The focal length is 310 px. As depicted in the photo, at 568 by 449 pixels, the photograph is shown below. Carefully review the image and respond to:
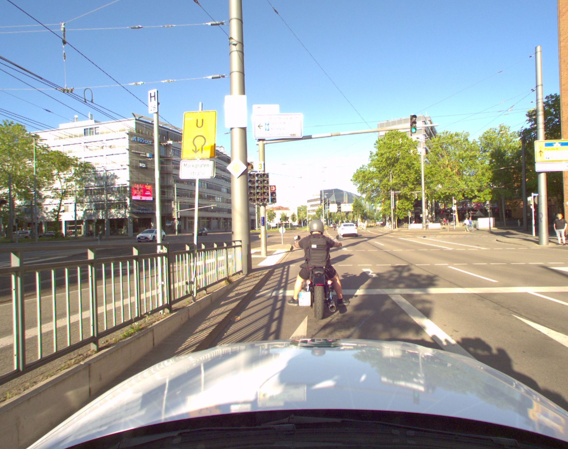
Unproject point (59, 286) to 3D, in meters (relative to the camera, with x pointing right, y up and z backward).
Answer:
(-1.76, -0.49, -2.63)

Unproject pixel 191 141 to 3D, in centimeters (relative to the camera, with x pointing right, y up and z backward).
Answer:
(-160, 146, -563)

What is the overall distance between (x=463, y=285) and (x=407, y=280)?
1.30m

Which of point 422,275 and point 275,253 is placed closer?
point 422,275

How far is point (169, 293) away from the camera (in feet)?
15.5

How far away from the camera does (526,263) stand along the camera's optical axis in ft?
33.1

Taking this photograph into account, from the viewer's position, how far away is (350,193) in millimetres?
40940

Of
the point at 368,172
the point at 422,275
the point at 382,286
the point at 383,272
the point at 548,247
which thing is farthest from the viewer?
the point at 368,172

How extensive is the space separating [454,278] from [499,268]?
275 cm

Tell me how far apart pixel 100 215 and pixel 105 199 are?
765 cm

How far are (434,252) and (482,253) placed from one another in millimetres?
2100

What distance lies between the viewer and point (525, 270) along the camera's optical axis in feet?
28.4

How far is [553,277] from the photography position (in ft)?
24.7

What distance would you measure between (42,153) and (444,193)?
74.4 metres

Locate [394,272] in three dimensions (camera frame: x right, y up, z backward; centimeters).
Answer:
(341, -143, -908)

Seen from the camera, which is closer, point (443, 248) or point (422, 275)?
point (422, 275)

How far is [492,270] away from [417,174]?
177 ft

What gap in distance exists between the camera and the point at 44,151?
2302 inches

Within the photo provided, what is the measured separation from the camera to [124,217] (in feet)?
224

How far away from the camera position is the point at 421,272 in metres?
8.86

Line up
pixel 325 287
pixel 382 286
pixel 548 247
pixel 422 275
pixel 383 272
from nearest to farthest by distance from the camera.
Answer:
1. pixel 325 287
2. pixel 382 286
3. pixel 422 275
4. pixel 383 272
5. pixel 548 247

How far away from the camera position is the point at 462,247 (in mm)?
17040

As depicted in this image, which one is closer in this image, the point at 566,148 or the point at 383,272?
the point at 383,272
